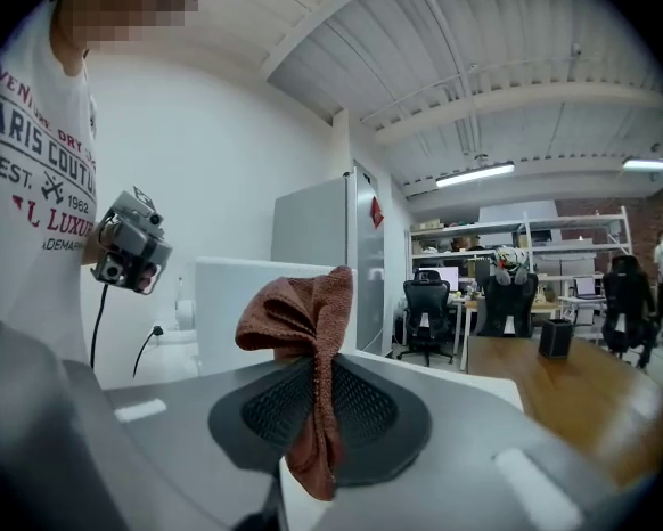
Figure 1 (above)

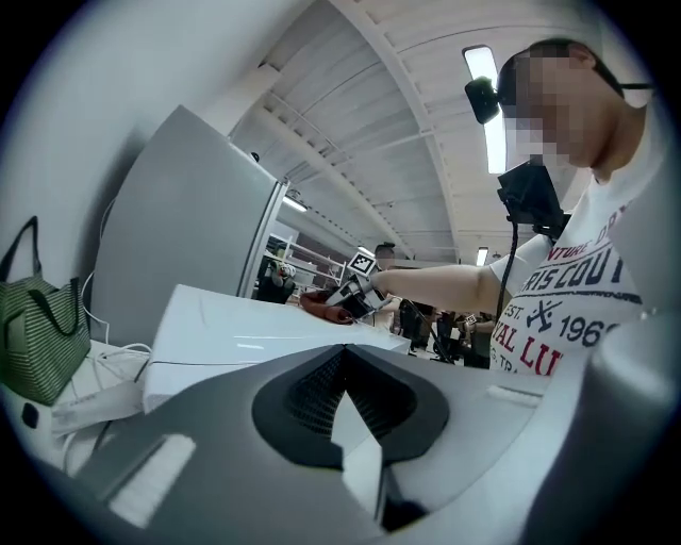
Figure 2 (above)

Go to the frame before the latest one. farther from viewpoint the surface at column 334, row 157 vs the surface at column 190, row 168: The surface at column 334, row 157
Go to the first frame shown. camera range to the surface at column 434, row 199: 3.14 m
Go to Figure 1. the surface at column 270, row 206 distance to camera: 1.15 m
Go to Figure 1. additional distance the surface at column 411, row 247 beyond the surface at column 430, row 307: 1.25 m
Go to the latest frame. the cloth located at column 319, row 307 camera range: 0.43 m
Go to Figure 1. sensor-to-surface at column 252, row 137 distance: 1.04 m
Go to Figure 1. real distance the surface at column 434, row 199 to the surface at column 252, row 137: 3.45 m
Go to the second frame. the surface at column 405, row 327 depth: 3.20 m
